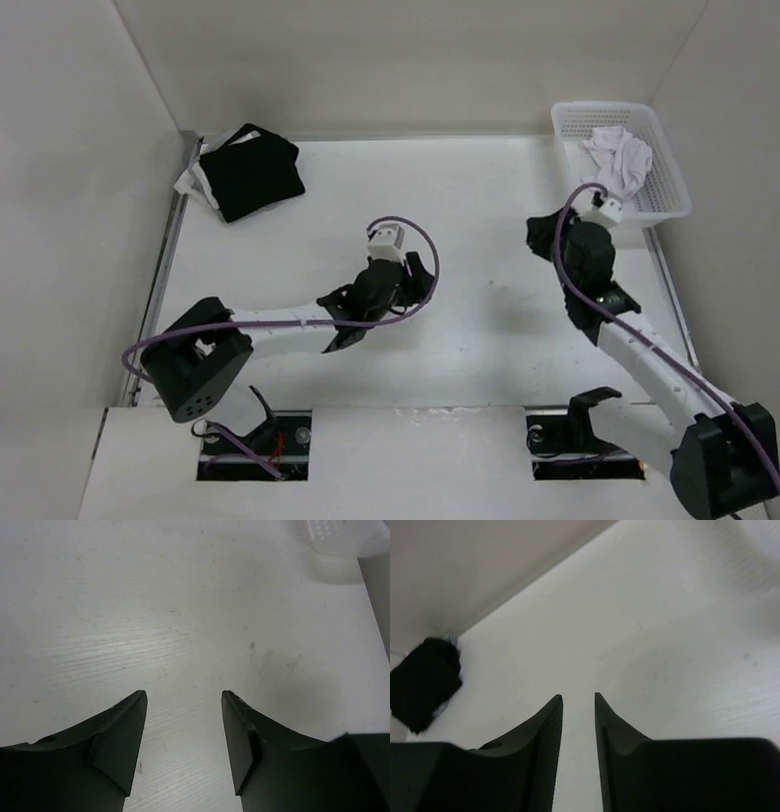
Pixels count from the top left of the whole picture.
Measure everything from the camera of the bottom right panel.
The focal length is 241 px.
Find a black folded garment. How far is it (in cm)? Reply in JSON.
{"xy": [423, 685], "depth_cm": 60.8}
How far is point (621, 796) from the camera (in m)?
0.058
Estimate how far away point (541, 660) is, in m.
0.441
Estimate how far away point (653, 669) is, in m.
0.311
